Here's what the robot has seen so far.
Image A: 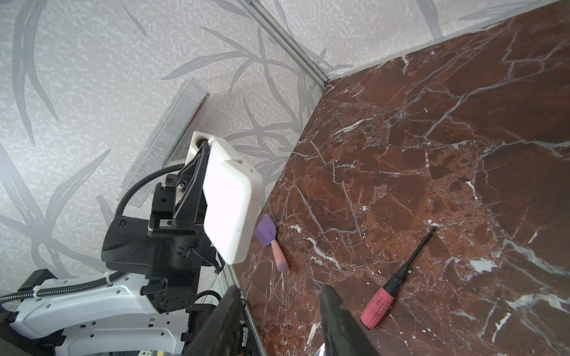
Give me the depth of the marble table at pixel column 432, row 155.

0.329 metres

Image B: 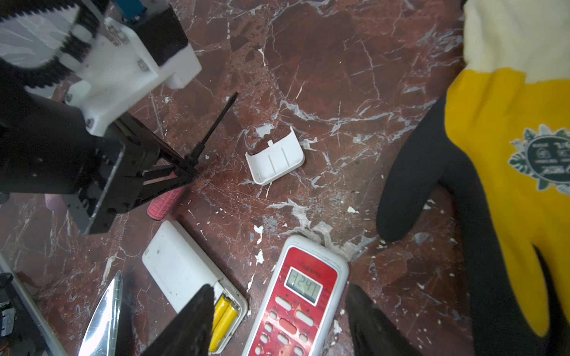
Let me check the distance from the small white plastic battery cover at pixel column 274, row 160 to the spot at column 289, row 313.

0.126 metres

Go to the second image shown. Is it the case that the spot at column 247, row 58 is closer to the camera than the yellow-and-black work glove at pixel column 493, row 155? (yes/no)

no

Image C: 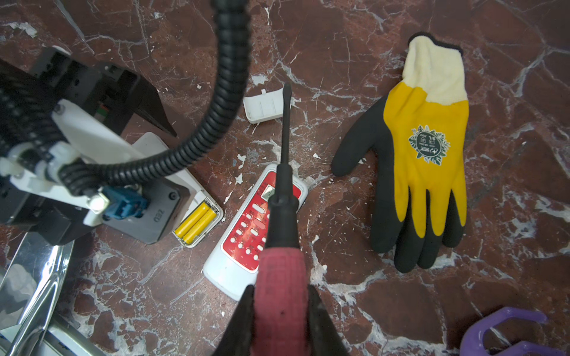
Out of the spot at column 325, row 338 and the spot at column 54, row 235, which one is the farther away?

the spot at column 54, row 235

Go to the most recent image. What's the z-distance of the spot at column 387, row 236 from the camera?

0.186 metres

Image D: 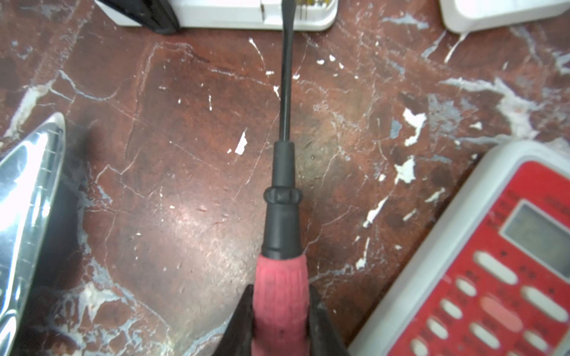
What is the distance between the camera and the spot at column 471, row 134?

0.095 metres

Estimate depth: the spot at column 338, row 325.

0.095 metres

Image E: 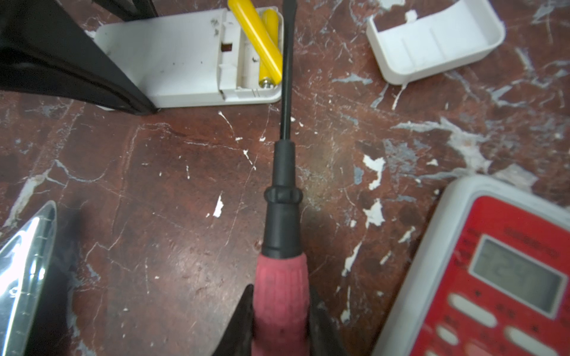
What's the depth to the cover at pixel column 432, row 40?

0.111 metres

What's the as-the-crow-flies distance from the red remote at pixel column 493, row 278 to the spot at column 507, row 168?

0.053 metres

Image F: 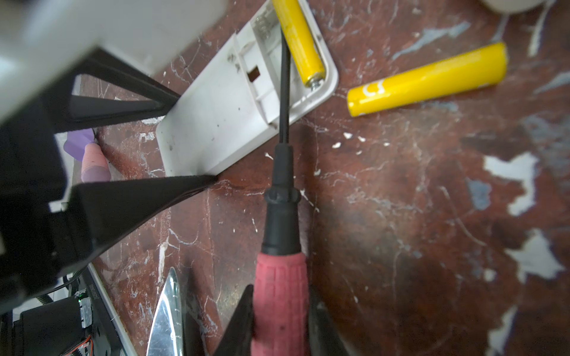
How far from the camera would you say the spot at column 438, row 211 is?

0.070 metres

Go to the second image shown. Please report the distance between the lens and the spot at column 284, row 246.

0.171 metres

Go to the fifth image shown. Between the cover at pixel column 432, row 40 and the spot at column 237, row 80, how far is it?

0.109 metres

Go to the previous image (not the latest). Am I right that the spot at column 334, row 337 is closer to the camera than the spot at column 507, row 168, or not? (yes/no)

yes

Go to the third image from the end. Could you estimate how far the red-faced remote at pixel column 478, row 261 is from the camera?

0.075 metres

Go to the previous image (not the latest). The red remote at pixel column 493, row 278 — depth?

0.074 metres

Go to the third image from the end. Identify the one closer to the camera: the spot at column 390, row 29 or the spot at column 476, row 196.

the spot at column 476, row 196

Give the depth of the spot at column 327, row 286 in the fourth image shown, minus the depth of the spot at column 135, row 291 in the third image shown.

-0.123 metres

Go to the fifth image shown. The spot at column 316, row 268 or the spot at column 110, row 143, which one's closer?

the spot at column 316, row 268

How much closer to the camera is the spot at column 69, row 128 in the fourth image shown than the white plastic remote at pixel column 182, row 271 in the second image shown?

0.080 metres

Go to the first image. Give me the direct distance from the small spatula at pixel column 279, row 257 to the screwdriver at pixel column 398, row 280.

0.265 metres

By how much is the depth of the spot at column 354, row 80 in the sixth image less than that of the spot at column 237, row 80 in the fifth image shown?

0.024 metres

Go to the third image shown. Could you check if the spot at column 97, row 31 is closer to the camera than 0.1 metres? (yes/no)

no

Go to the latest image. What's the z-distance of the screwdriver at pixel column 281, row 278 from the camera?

0.074 metres

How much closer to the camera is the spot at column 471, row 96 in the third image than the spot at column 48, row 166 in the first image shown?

0.278 metres

